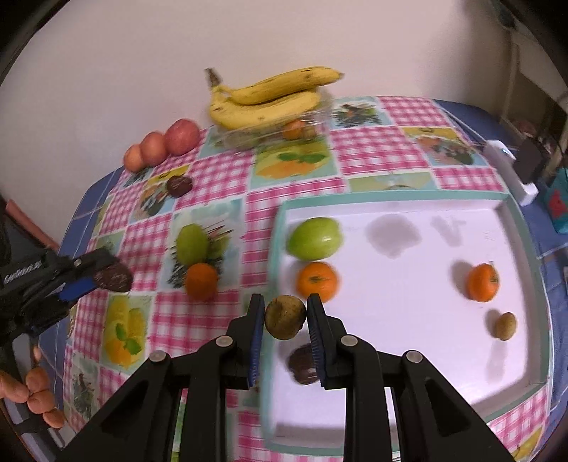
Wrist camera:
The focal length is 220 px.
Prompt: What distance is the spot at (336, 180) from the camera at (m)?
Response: 0.243

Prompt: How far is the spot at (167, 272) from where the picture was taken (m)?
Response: 0.249

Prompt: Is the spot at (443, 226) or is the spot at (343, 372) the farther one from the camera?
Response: spot at (443, 226)

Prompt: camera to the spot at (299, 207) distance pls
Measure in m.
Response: 0.219

